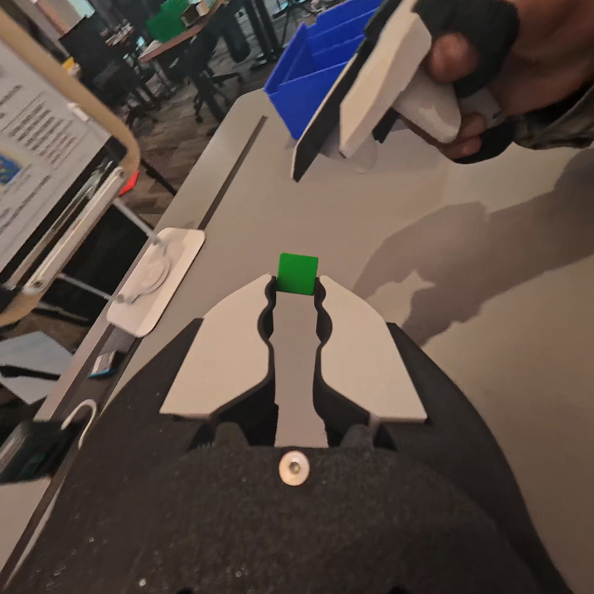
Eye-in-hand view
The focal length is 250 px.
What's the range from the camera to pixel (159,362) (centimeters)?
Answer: 7.6
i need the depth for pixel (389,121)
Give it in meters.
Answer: 0.185
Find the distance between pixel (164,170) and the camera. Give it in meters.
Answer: 2.631
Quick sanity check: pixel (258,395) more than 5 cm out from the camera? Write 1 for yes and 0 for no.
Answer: 1
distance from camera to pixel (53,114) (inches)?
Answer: 12.8
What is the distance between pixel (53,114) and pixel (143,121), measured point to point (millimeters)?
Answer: 4588
